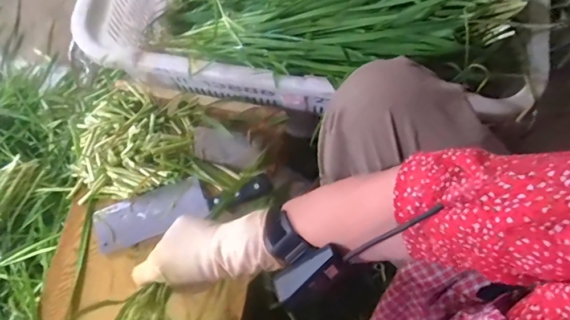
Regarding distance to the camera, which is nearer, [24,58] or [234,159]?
[234,159]

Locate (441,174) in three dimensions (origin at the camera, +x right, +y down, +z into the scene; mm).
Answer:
(123, 11, 344)

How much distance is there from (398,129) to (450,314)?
20.1cm

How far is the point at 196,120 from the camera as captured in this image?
71.6 centimetres

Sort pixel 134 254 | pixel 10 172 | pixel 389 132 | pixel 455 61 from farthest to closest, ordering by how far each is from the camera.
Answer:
pixel 10 172 > pixel 134 254 > pixel 455 61 > pixel 389 132

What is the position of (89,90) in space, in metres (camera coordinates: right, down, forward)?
(-0.469, -0.168, 1.054)

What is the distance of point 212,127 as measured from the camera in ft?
2.295

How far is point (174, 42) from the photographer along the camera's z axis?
741 mm

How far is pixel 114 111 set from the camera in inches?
28.64

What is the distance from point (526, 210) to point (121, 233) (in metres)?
0.588

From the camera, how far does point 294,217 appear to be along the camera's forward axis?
449 mm

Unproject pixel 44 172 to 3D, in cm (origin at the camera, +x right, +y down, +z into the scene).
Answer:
(-51.1, 2.6, 93.4)

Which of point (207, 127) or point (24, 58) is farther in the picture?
point (24, 58)

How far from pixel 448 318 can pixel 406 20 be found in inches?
14.73

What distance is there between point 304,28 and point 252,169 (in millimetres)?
228

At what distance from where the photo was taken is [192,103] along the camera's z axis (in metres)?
0.730

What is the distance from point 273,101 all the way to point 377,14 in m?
0.230

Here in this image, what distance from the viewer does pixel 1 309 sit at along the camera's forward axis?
0.894 meters

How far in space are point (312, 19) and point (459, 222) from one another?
420mm

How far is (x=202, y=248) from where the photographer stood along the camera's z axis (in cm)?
48.5

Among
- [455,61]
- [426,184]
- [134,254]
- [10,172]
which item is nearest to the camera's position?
[426,184]

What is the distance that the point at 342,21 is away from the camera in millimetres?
622

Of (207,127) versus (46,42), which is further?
(46,42)
